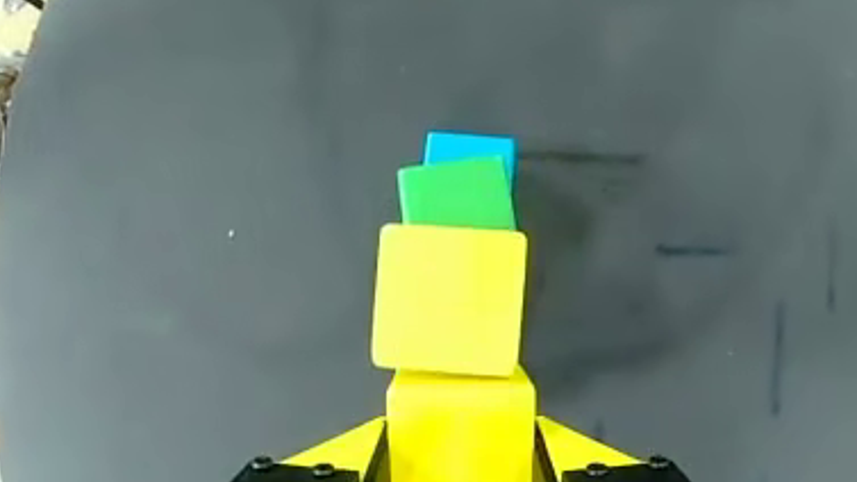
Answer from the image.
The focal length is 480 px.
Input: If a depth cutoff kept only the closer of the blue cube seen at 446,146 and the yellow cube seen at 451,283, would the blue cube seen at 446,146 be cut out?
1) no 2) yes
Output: 2
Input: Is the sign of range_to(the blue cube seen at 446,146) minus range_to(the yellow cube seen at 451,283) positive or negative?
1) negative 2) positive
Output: 2
